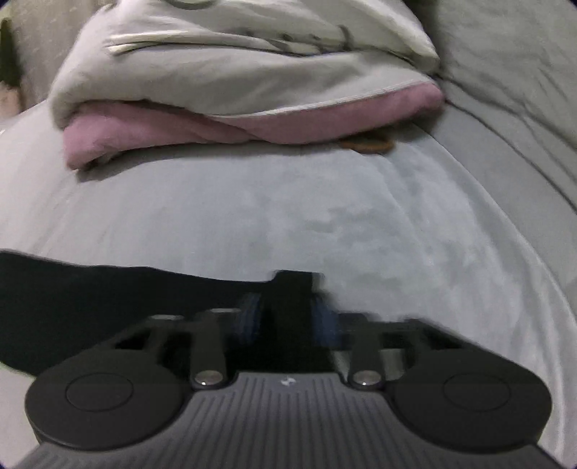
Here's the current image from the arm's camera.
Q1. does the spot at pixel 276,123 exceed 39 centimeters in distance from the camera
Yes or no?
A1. No.

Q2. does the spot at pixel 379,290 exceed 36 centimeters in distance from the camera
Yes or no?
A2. No.

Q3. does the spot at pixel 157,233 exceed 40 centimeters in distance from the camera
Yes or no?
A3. No.

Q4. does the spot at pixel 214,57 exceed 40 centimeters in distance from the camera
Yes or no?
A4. No.

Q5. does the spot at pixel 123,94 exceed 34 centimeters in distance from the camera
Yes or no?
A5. No.

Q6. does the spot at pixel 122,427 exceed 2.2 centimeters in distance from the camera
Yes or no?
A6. Yes.

